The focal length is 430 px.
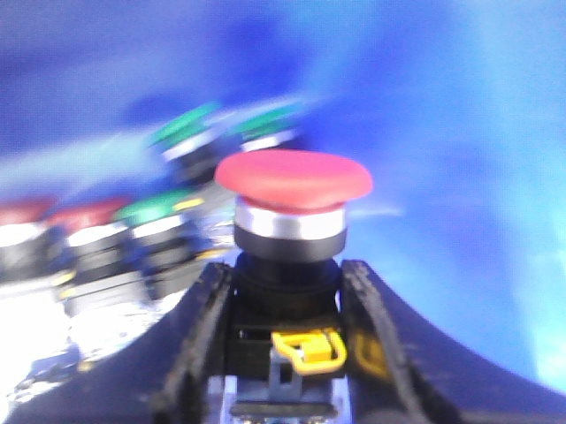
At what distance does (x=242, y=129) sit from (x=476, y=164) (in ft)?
0.426

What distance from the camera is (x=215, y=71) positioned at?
0.823 ft

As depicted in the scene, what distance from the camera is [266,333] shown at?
0.322 ft

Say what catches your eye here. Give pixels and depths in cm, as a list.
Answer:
- red button (292, 181): 9.1 cm

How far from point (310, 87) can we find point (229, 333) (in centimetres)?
16.4

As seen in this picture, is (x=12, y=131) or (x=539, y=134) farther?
(x=12, y=131)

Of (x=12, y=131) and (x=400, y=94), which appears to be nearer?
(x=400, y=94)

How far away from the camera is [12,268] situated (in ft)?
0.686

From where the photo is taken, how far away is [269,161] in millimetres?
100

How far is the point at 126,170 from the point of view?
0.822 ft

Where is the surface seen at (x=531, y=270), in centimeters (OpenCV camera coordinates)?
(9.5, 3.0, 16.8)

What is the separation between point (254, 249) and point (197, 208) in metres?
0.139

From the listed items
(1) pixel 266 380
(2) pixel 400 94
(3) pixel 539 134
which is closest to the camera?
(1) pixel 266 380

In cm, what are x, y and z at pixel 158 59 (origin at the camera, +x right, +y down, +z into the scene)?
(-6.8, -7.2, 23.7)

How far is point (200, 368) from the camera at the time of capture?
0.234 feet

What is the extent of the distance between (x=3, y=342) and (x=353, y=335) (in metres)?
0.189

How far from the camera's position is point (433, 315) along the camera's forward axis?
21.6 centimetres

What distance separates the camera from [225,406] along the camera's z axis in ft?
0.318
